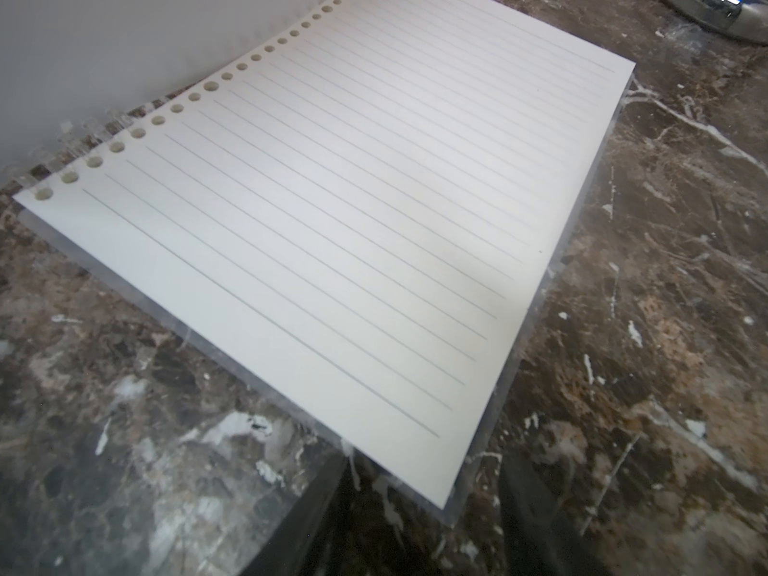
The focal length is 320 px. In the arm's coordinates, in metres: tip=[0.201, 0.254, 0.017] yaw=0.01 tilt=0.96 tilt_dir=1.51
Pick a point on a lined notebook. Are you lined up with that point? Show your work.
Lined notebook: pixel (335, 205)
Spot straight below the gripper: (424, 470)
Error right in the picture ≈ -0.038 m
Error up in the picture ≈ 0.090 m
Picture right, in the arm's axes = (cos(yaw), sin(yaw)) = (cos(0.01), sin(0.01)) = (1.000, 0.010)
Picture up, in the arm's axes = (-sin(yaw), cos(yaw)) = (-0.010, 1.000)
Move = error right × picture right + error up × picture up = -0.038 × (1.000, 0.010) + 0.090 × (-0.010, 1.000) = (-0.039, 0.090) m
New position = tip + move = (0.201, 0.254) + (-0.039, 0.090) = (0.162, 0.344) m
Distance to move = √((-0.039)² + 0.090²) = 0.098 m
Lined up (within 0.02 m)? 0.098 ≥ 0.02, so no
